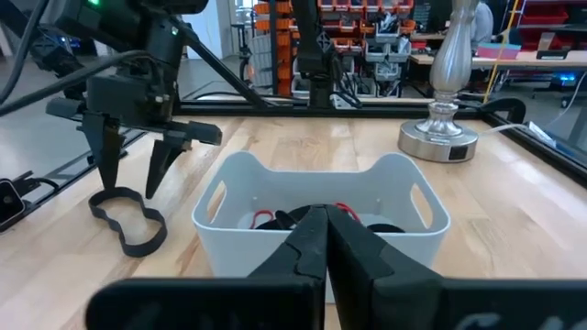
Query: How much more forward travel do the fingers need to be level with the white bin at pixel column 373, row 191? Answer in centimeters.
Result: 19.4 centimeters
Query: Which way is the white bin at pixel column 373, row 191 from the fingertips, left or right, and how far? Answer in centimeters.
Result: right by 7.3 centimeters
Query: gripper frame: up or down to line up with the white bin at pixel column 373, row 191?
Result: down
